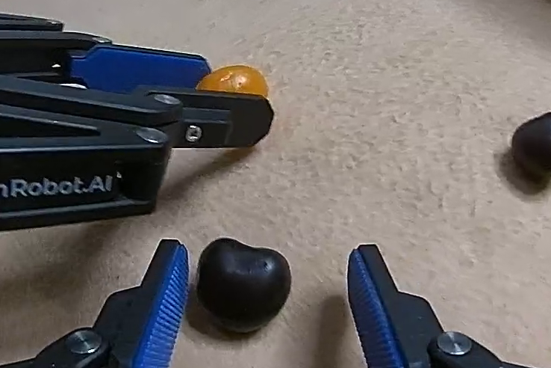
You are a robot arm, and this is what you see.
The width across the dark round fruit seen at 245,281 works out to 2.5 cm.
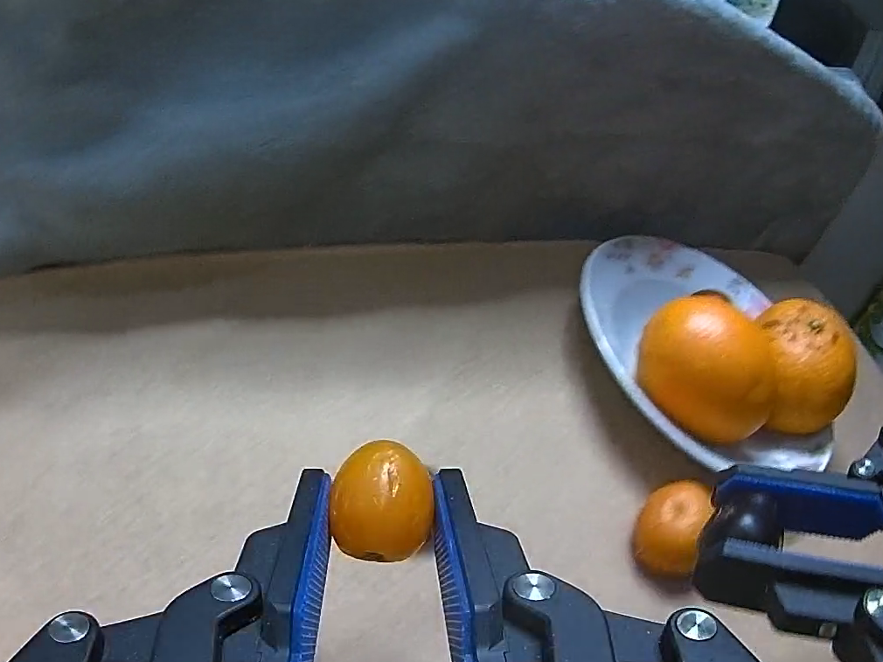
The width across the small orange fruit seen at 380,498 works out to 2.2 cm.
